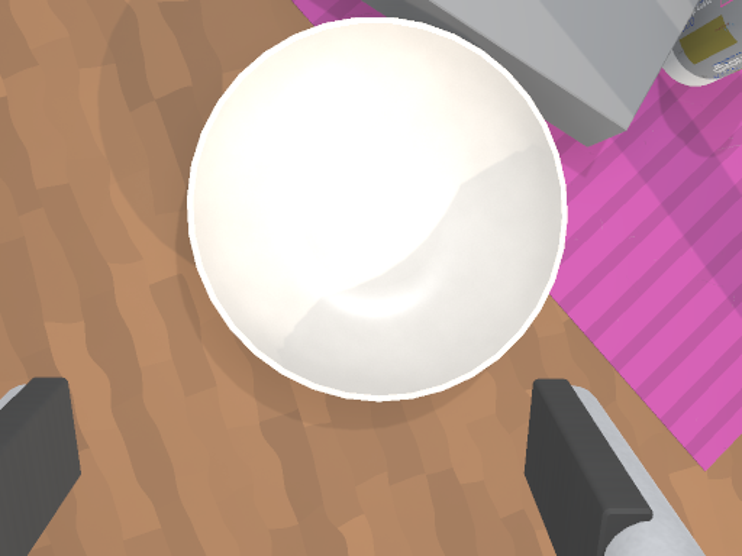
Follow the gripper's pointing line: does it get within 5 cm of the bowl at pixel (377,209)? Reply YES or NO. YES.
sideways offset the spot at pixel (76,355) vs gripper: 13.9 cm left.
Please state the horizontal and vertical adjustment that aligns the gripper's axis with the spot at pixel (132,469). 11.1 cm left / 14.3 cm down.
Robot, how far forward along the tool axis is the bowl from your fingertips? 25.5 cm.
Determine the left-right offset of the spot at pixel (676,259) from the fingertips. 20.0 cm right.
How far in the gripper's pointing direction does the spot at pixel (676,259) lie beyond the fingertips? 27.1 cm.
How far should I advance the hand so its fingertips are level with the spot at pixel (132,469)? 20.0 cm.
